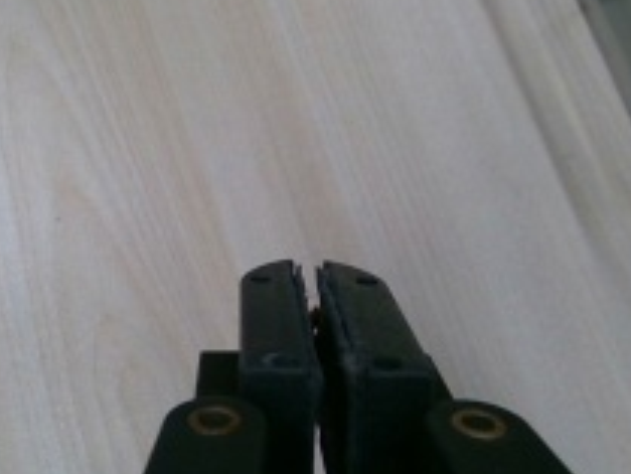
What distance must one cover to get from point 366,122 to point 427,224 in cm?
3.2

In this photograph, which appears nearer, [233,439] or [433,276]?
[233,439]

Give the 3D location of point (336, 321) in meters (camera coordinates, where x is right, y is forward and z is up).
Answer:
(0.003, 0.088, -0.011)

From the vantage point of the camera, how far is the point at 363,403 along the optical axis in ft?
0.243

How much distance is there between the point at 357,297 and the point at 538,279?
0.099 meters

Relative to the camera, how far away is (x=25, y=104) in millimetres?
174

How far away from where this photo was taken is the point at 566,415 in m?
0.172

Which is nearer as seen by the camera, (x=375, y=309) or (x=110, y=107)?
(x=375, y=309)

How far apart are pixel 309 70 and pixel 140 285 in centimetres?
7.4

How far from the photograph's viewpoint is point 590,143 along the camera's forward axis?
185mm

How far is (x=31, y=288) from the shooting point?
0.166 meters

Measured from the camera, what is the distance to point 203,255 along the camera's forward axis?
17.1cm

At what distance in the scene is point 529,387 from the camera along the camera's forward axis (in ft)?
0.565

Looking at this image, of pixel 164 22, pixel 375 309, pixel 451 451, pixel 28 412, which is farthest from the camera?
pixel 164 22

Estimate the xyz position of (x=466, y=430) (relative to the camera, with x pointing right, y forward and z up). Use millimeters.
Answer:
(15, 69, -20)

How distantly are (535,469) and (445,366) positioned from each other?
0.110 metres

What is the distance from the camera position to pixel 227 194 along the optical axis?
17.5 centimetres

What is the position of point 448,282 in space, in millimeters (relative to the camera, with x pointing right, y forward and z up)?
(34, 176, -12)

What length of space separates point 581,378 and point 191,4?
0.144 meters

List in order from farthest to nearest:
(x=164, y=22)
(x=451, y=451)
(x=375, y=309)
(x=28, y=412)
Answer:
1. (x=164, y=22)
2. (x=28, y=412)
3. (x=375, y=309)
4. (x=451, y=451)

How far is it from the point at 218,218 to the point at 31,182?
5.2cm

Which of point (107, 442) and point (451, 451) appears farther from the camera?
point (107, 442)

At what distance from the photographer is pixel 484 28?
189 millimetres
